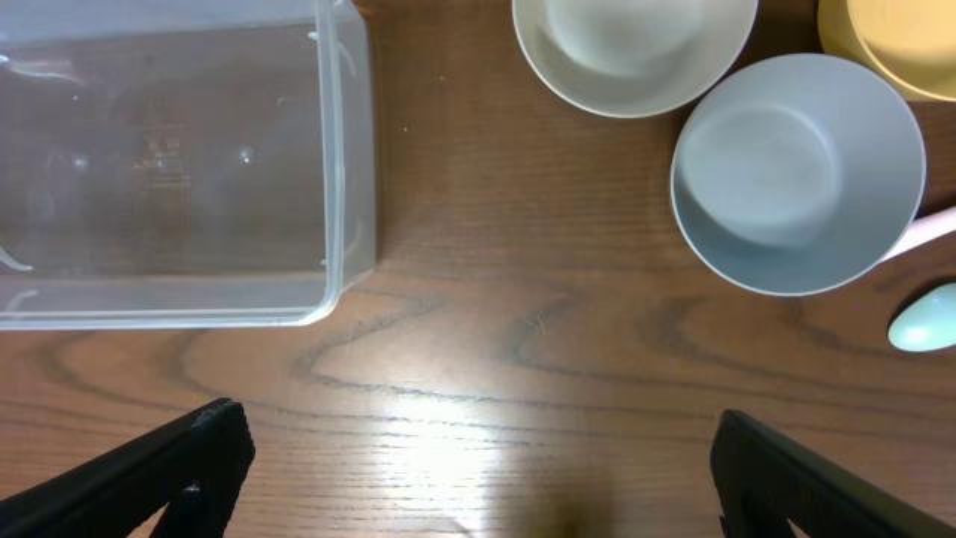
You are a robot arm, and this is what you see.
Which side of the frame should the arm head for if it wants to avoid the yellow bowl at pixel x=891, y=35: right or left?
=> left
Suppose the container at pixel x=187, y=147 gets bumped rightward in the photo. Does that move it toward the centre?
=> yes
